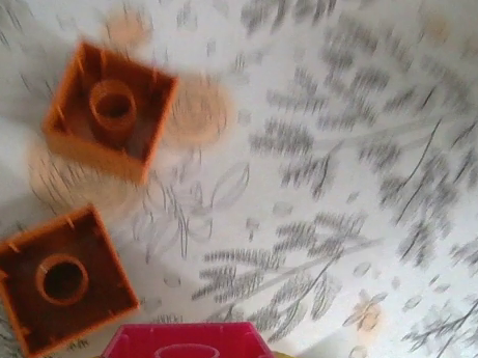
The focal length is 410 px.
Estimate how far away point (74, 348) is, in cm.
12.6
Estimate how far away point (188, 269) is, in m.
0.14
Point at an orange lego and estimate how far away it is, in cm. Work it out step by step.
Location: (59, 277)
Endpoints: (39, 226), (84, 334)
Apparent size = sqrt((84 - 39)^2 + (334 - 226)^2) = 117 px
Physical size ≈ 3.3 cm
Distance = focal length * physical size / apparent size = 410 * 3.3 / 117 = 11.6 cm
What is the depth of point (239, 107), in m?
0.15
